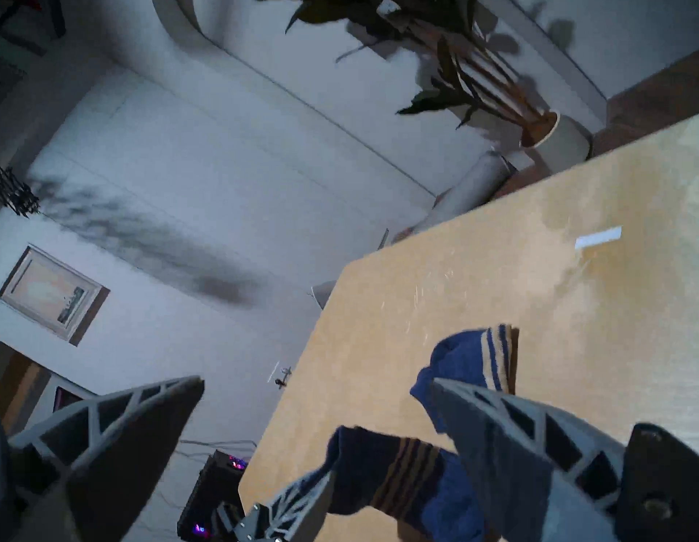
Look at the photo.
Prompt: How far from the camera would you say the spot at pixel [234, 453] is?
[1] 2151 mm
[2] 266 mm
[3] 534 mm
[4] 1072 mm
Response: 1

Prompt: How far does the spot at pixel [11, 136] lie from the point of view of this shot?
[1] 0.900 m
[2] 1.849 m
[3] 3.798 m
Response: 2

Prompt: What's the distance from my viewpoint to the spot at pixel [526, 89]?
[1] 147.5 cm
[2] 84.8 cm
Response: 1

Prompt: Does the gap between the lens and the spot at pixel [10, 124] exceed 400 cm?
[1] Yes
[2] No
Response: 2

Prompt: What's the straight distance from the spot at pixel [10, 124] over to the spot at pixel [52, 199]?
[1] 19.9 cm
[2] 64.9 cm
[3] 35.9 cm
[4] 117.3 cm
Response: 2

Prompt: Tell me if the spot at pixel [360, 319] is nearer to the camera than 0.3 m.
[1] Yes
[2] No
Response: 2

